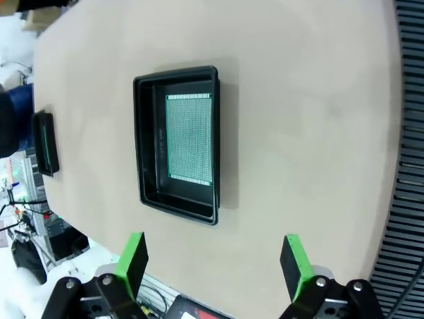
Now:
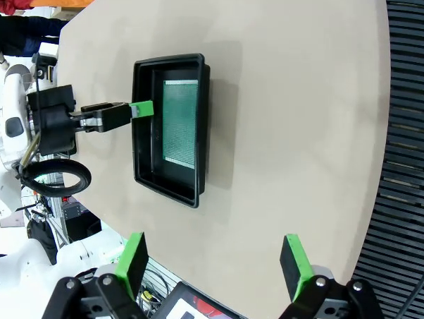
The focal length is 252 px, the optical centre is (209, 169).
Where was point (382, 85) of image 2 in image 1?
[391, 90]
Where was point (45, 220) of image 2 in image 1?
[29, 239]
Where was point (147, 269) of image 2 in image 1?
[144, 283]
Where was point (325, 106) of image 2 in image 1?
[336, 113]
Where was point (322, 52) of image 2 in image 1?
[331, 58]
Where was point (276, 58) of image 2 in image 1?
[283, 65]
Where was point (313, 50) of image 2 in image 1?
[322, 56]
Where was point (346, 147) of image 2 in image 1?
[359, 152]
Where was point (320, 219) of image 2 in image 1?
[335, 224]
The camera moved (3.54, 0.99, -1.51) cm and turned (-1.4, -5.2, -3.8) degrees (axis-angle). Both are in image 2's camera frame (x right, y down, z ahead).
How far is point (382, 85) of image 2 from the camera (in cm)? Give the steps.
In image 1: (391, 90)
Lens distortion: too large to triangulate
Depth by eye ≈ 18.6 cm
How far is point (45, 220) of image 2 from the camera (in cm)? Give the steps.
In image 1: (29, 239)
Lens distortion: too large to triangulate
Depth by eye ≈ 170.8 cm
